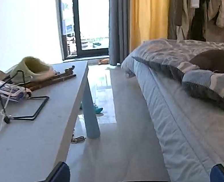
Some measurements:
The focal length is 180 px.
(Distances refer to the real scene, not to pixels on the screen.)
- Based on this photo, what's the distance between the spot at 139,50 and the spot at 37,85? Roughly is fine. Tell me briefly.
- Best guess: 641 mm.
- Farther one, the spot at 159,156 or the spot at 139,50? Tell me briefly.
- The more distant is the spot at 139,50.
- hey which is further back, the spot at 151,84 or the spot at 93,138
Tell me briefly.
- The spot at 93,138 is the farther one.
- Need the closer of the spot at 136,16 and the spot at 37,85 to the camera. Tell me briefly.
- The spot at 37,85, I think.
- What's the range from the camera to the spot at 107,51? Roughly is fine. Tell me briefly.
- That's 2419 mm.
